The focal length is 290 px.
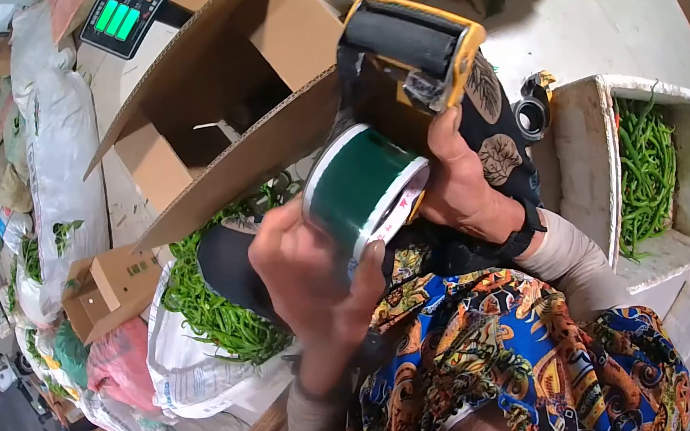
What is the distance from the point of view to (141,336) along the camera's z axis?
0.852 m

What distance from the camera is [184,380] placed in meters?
0.748

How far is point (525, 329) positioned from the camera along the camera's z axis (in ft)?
0.668

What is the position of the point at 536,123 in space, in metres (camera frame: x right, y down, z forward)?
(0.469, -0.225, 0.580)

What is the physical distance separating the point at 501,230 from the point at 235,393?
0.804 meters

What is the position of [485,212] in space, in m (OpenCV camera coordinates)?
(0.114, -0.003, 0.218)

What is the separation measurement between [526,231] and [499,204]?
49 millimetres

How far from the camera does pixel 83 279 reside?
27.68 inches

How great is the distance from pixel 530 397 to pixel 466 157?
0.538 ft

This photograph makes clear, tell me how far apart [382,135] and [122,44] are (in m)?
0.595

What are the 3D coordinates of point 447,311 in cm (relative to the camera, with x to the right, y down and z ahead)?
(11.5, 10.4, 30.1)

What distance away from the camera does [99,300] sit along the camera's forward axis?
0.842 metres

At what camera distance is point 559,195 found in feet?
1.965

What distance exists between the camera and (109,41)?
0.372m

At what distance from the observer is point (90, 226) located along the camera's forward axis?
0.763 m

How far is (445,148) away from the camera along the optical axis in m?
0.159
